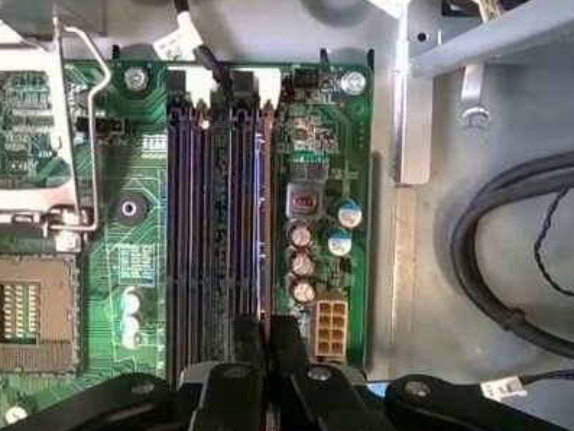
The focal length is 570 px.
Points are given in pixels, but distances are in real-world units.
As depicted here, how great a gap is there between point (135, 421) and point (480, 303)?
14.3cm

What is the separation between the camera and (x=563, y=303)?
0.22 meters

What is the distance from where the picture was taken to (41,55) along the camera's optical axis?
15.6 centimetres

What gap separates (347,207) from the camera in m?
0.19

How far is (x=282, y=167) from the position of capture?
188 millimetres

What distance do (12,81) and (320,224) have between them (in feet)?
0.37

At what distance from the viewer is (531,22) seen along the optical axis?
0.378 ft

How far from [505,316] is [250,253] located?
0.09 metres

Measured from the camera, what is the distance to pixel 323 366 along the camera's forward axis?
129 mm

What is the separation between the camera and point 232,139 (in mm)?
182

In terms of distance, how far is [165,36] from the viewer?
190 millimetres

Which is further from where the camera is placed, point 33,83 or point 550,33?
point 33,83

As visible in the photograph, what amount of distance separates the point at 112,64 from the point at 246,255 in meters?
0.08

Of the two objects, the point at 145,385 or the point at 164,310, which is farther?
the point at 164,310

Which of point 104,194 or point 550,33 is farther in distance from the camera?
point 104,194

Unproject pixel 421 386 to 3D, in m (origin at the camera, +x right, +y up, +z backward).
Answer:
(0.025, -0.033, -0.115)

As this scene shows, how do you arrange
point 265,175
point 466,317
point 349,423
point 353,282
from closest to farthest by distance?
point 349,423 < point 265,175 < point 353,282 < point 466,317

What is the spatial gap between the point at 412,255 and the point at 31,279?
5.29 inches

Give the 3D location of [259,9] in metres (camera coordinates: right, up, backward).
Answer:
(-0.009, 0.071, -0.193)

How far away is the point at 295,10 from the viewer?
19.5 cm

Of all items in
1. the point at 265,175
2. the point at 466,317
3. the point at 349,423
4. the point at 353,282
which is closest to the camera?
the point at 349,423

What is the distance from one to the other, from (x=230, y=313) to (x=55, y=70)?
0.09 meters

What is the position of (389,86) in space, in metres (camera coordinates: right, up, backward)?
(0.035, 0.045, -0.200)
